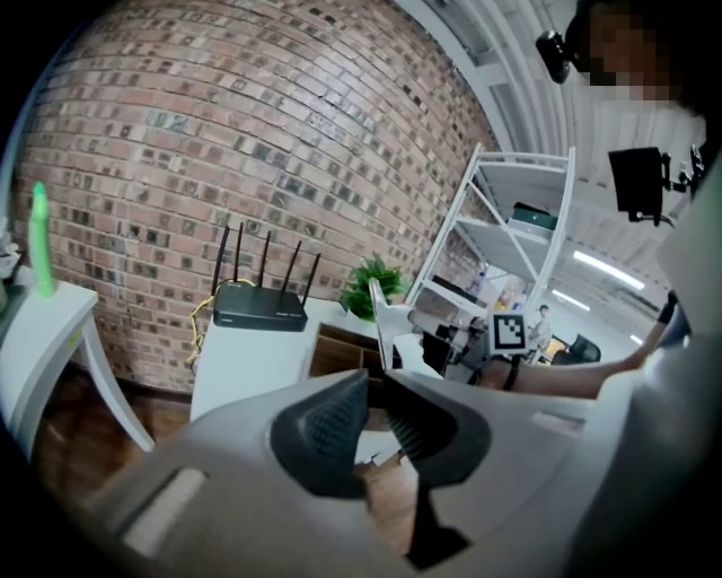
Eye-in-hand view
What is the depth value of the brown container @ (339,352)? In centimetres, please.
The depth is 32.5 centimetres.
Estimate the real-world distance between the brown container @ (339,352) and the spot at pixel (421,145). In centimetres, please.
About 93.9 centimetres apart.
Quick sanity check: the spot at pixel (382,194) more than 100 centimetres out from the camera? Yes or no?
No.
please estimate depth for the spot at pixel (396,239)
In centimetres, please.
That's 82.6 centimetres.
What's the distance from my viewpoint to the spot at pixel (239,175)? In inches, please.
I'd estimate 15.7 inches.
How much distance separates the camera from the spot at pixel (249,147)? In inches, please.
It's 14.8 inches away.
